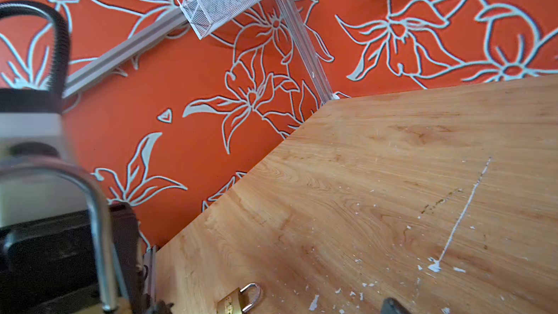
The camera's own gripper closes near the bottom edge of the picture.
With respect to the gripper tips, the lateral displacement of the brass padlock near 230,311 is sixty-one millimetres to the left.
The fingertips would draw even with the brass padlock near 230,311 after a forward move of one hundred sixty millimetres.
